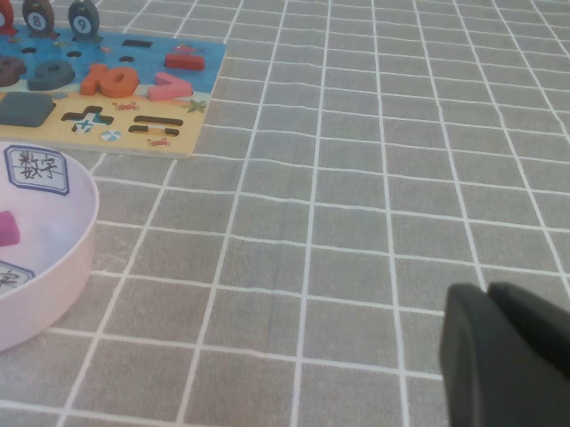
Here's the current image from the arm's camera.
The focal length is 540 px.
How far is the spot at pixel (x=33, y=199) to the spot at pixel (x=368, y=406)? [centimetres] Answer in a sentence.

The spot at pixel (x=33, y=199) and the spot at pixel (x=368, y=406) sit about 21.9 centimetres from each other.

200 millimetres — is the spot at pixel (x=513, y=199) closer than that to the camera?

no

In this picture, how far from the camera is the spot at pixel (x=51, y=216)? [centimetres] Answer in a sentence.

The spot at pixel (x=51, y=216) lies at roughly 31.2 centimetres from the camera.

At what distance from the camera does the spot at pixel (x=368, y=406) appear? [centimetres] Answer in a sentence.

The spot at pixel (x=368, y=406) sits 24.1 centimetres from the camera.

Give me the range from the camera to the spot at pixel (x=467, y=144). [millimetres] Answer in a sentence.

Measured from the camera, the spot at pixel (x=467, y=144) is 411 millimetres away.

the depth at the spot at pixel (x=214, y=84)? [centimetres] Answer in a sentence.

In camera coordinates, the spot at pixel (x=214, y=84) has a depth of 45.8 centimetres.

